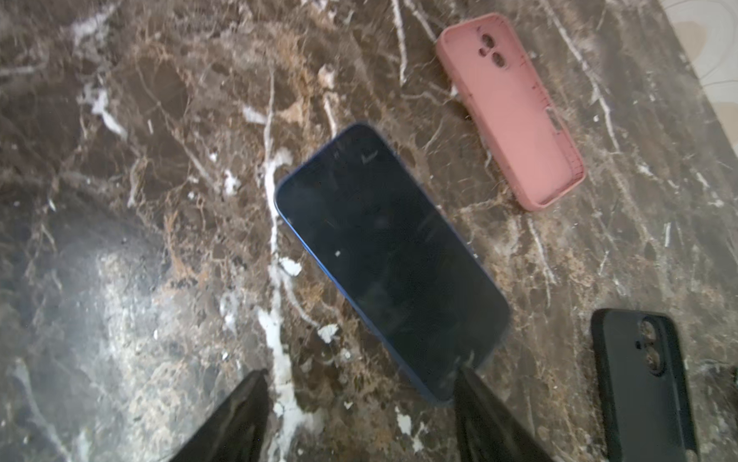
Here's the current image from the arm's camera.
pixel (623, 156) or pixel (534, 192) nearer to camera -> Pixel (534, 192).
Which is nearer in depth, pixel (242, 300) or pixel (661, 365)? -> Pixel (242, 300).
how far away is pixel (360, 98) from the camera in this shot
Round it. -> About 19cm.
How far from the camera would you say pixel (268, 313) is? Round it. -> About 14cm.
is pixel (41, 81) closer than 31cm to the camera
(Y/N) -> Y.
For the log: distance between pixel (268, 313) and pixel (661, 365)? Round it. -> About 29cm.
